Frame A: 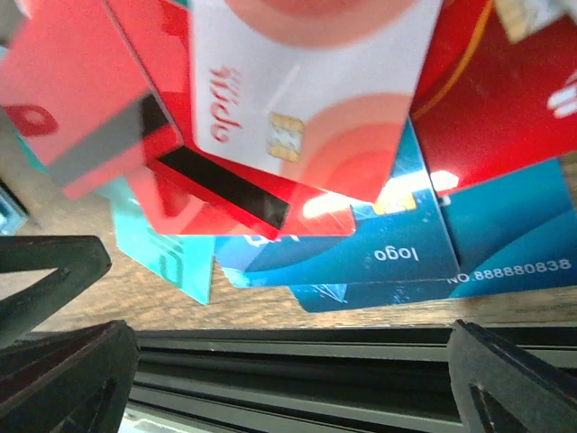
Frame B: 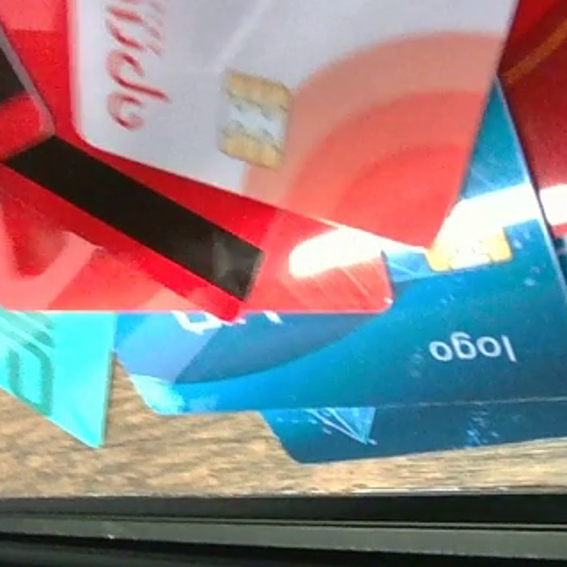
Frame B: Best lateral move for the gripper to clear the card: left.
